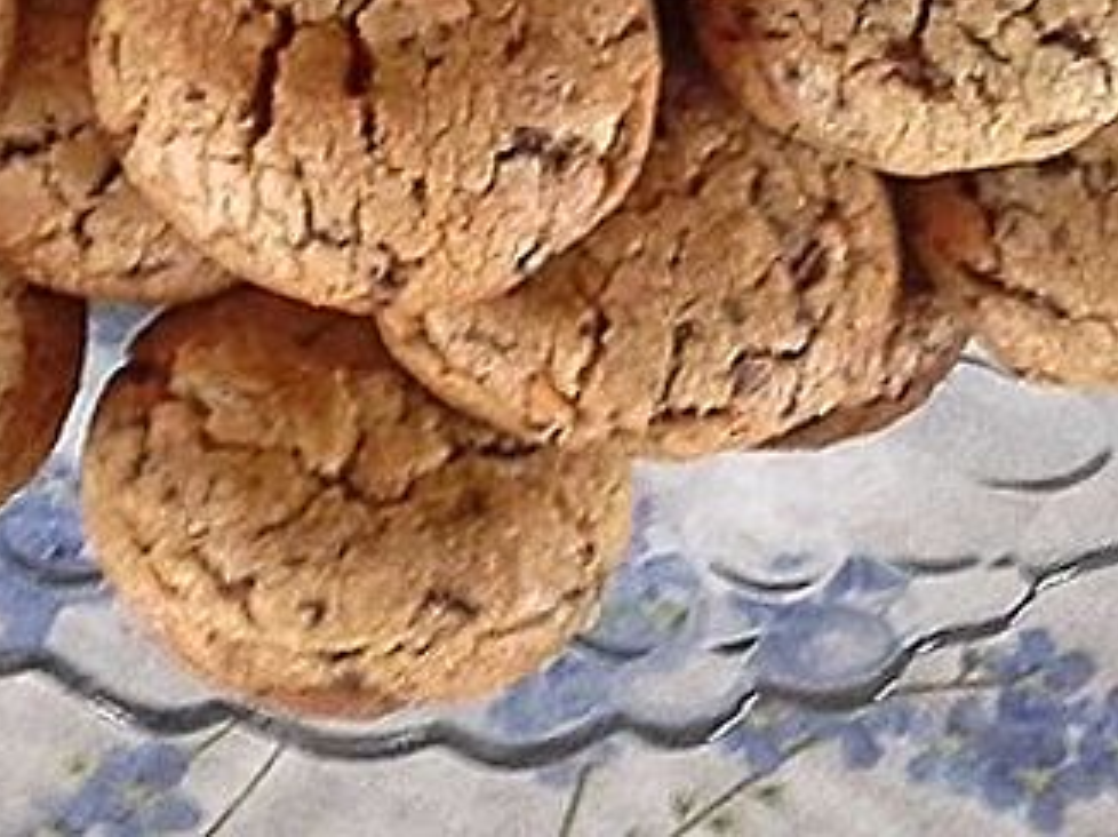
How far would I have to move to get from the chocolate chip cookie located at (334,519) to the cookie located at (389,97) in a straight line? 2.2 inches
Find the distance between the cookie located at (389,97) and the camera. 20.2 inches
how long is the chocolate chip cookie located at (334,519) 2.4 inches
